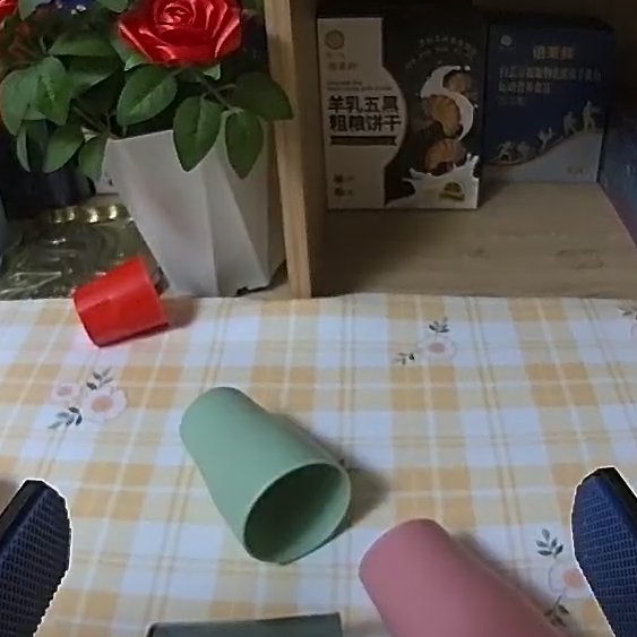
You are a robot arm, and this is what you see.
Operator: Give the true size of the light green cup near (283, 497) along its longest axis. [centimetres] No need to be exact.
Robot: 12
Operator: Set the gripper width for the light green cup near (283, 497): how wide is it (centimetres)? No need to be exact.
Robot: 7
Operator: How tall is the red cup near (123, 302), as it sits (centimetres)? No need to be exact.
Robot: 6
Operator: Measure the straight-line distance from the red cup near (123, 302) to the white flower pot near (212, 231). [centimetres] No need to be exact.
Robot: 10
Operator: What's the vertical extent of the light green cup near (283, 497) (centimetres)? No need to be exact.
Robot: 7
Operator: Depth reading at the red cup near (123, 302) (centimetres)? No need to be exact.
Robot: 55
